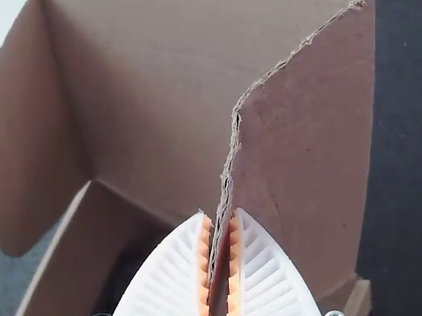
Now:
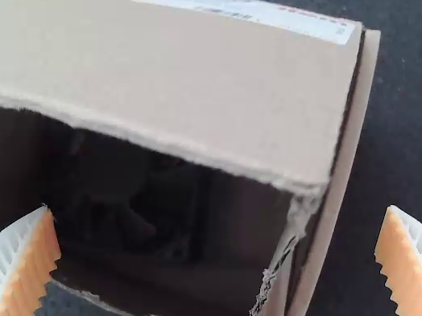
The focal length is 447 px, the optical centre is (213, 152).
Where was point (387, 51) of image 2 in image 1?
[395, 240]
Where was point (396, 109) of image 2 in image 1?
[401, 294]
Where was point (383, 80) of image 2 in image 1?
[390, 269]
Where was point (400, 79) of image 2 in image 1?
[406, 265]
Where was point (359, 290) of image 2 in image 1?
out of view
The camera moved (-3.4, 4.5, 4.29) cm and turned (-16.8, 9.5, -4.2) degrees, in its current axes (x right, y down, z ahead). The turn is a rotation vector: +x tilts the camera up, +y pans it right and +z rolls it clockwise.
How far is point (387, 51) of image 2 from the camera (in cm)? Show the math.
Same point in image 1: (395, 240)
Lens distortion: too large to triangulate
Depth ≈ 24.6 cm
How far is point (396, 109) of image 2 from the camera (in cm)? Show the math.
Same point in image 1: (401, 294)
Lens distortion: too large to triangulate
Depth ≈ 23.6 cm
